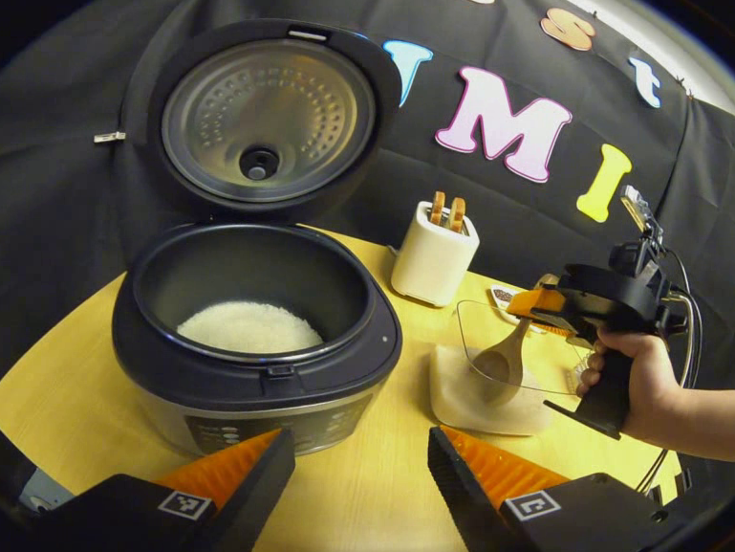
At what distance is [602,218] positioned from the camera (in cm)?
76.3

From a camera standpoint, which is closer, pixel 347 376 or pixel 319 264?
pixel 347 376

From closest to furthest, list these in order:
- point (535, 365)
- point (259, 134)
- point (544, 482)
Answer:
point (544, 482), point (259, 134), point (535, 365)

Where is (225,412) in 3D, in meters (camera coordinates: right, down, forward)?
(-0.077, 0.083, 0.136)

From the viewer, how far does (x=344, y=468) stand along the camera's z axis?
0.240m

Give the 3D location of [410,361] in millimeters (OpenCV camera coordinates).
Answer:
(62, 137, 418)

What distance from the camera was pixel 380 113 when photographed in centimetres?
25.7

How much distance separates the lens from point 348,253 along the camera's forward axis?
335mm

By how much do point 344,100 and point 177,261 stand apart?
0.765ft

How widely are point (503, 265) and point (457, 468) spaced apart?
858 mm

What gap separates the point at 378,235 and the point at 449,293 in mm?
341

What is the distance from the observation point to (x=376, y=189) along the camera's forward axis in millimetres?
772

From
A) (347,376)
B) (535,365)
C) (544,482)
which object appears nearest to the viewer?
(544,482)

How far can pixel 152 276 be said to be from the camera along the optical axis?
203 millimetres

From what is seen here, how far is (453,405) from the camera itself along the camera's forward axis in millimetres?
313

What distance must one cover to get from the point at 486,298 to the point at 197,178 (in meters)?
0.635

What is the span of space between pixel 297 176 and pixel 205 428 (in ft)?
0.910

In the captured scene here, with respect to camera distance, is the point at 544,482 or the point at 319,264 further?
the point at 319,264

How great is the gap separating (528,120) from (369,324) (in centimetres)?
81.2

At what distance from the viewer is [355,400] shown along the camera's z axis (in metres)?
0.183

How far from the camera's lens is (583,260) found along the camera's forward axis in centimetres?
83.4

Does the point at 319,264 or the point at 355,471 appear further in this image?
the point at 319,264

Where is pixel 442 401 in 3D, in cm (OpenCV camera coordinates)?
(8.8, 16.4, 32.0)
